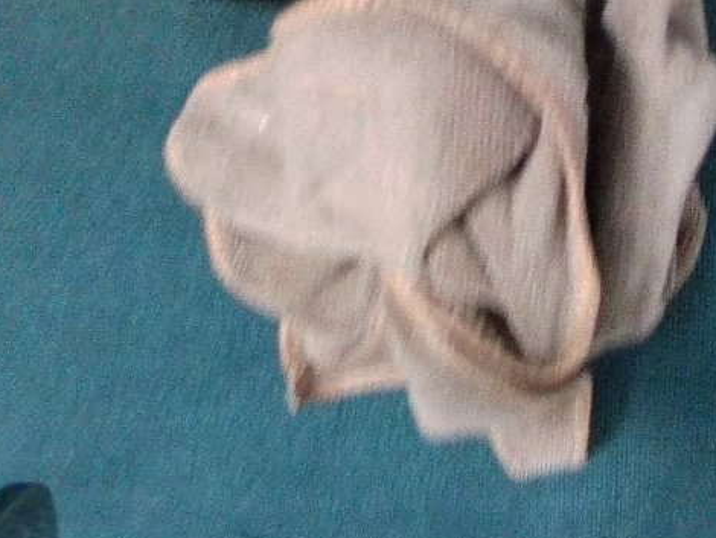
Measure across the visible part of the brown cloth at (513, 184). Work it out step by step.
Physical size ~ 13.4 cm
Edge pixels: (201, 81), (699, 245)
Apparent size = sqrt((699 - 201)**2 + (245 - 81)**2) = 524 px
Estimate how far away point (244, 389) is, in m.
0.279
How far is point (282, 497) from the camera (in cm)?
29.0
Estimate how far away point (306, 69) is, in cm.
18.2
